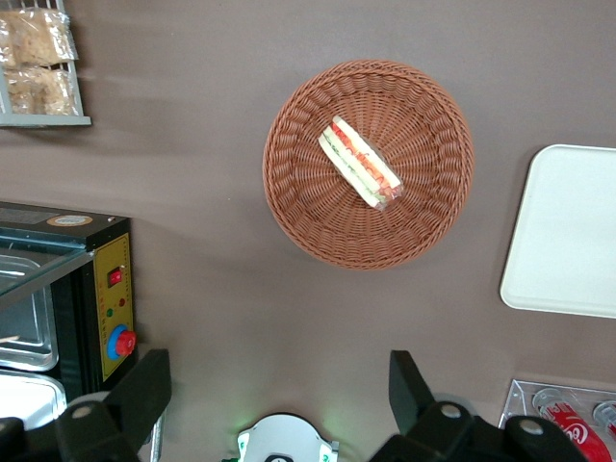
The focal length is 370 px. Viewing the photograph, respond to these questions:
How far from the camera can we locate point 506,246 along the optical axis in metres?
0.594

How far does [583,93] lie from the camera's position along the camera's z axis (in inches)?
20.50

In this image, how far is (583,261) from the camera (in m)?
0.588

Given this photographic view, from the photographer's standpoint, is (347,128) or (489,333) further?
(489,333)

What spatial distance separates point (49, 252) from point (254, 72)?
39.1 cm

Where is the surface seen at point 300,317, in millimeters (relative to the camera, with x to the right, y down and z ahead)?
(-18, 144, 663)

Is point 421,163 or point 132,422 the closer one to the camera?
point 132,422

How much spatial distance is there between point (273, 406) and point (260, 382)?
6.0cm

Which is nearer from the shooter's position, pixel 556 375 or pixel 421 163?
pixel 421 163

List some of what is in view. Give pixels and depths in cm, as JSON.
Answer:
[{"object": "tray", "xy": [567, 232], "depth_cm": 57.6}, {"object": "basket", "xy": [309, 202], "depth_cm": 58.7}, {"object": "sandwich", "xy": [360, 165], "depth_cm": 47.9}]

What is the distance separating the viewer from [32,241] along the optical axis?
524mm

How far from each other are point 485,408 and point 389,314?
10.46 inches

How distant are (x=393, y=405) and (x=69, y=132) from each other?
66.6cm

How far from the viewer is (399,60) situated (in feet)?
1.734

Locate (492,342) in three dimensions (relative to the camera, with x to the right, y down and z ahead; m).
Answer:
(0.316, 0.185, 0.646)

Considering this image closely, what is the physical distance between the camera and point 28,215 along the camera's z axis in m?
0.585

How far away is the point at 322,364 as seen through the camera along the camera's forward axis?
2.260 ft

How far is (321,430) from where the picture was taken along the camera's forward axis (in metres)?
0.735
